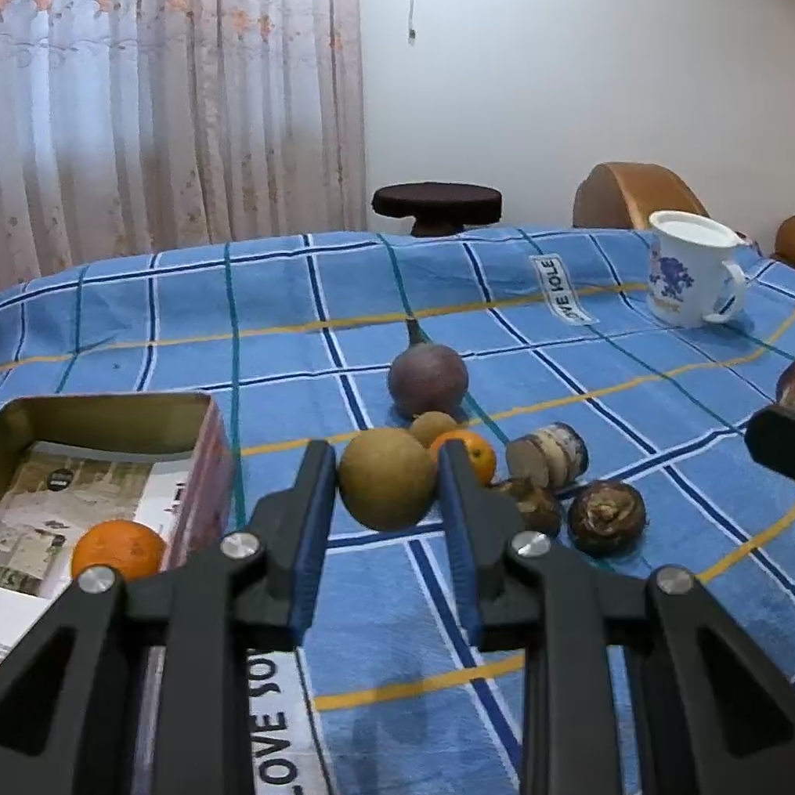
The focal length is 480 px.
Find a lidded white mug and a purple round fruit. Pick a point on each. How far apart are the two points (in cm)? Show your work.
Lidded white mug: pixel (694, 269), depth ≈ 37.6 cm
Purple round fruit: pixel (428, 380), depth ≈ 27.6 cm
Offset across the image ≈ 27.6 cm
Depth offset = 37.6 − 27.6 = 10.0 cm
Total distance = √(offset across the image² + depth offset²) = √(27.6² + 10.0²) = 29.4 cm
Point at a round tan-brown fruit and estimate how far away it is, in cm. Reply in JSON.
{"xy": [388, 478], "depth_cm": 11.1}
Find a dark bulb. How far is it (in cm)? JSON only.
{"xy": [608, 515], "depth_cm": 18.7}
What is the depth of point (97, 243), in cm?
109.6
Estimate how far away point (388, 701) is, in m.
0.132
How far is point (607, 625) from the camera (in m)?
0.061
